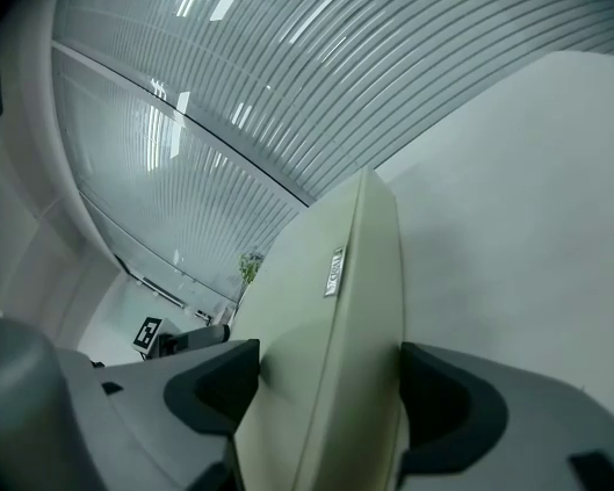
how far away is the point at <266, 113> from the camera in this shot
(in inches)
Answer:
13.3
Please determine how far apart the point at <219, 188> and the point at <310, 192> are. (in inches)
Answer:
11.6
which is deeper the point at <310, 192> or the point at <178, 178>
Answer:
point at <178, 178>
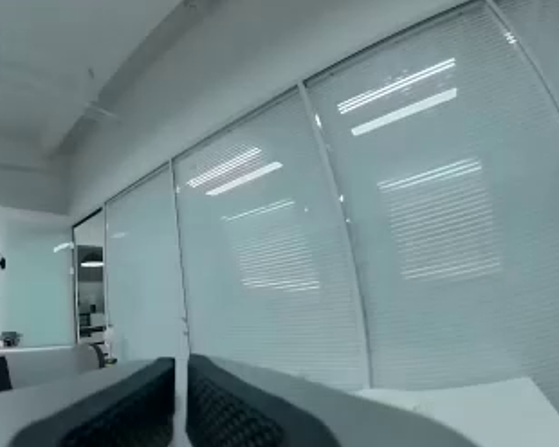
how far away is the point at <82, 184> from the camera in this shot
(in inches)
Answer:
107.2
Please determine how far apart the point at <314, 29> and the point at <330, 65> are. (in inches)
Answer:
12.0
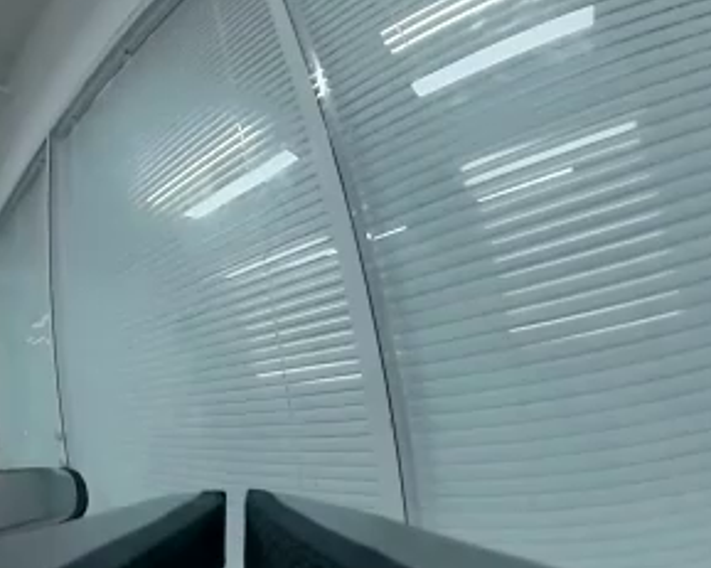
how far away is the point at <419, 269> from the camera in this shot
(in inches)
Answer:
20.6
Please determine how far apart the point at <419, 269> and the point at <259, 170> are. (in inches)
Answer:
13.4
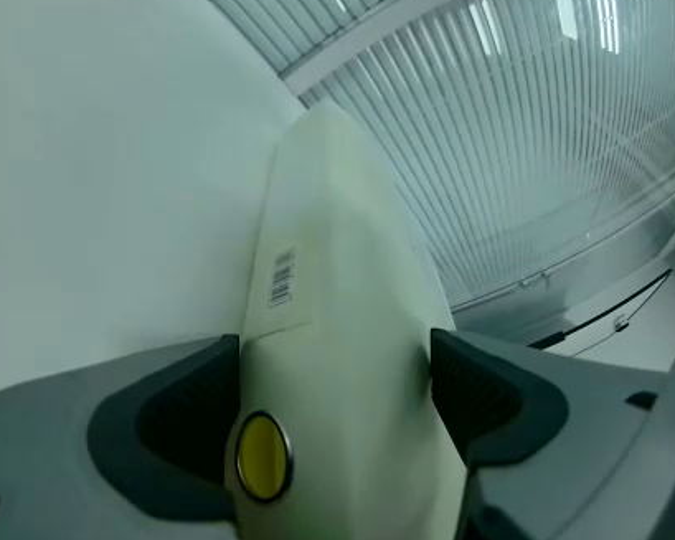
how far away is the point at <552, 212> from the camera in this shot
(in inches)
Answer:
23.9
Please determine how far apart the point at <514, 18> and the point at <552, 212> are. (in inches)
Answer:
22.8
